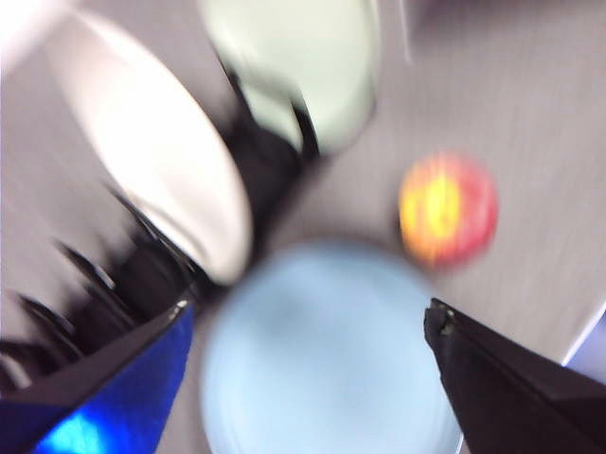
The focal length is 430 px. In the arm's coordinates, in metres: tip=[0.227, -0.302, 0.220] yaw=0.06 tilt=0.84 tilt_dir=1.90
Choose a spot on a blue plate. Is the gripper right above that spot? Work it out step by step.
Blue plate: at (322, 370)
Where the gripper would land: (394, 382)
Offset right in the image: about -0.052 m
Offset up in the image: about 0.011 m
Image right, in the arm's axes = (cos(yaw), sin(yaw)) = (cos(0.06), sin(0.06)) = (0.998, 0.060)
Image up, in the arm's axes = (-sin(yaw), cos(yaw)) = (-0.060, 0.998)
Move = offset right * image right + offset up * image up = -0.052 * (0.998, 0.060) + 0.011 * (-0.060, 0.998) = (-0.053, 0.008) m
New position = tip + move = (0.227, -0.302) + (-0.053, 0.008) = (0.174, -0.294) m
Distance to move = sqrt((-0.053)^2 + 0.008^2) = 0.054 m
Lined up (within 0.02 m)? 0.054 >= 0.02, so no
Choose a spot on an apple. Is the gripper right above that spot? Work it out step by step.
Apple: at (447, 209)
Where the gripper would land: (394, 382)
Offset right in the image: about 0.052 m
Offset up in the image: about 0.096 m
Image right, in the arm's axes = (cos(yaw), sin(yaw)) = (cos(0.06), sin(0.06)) = (0.998, 0.060)
Image up, in the arm's axes = (-sin(yaw), cos(yaw)) = (-0.060, 0.998)
Move = offset right * image right + offset up * image up = 0.052 * (0.998, 0.060) + 0.096 * (-0.060, 0.998) = (0.046, 0.099) m
New position = tip + move = (0.227, -0.302) + (0.046, 0.099) = (0.273, -0.203) m
Distance to move = sqrt(0.046^2 + 0.099^2) = 0.109 m
Lined up (within 0.02 m)? 0.109 >= 0.02, so no
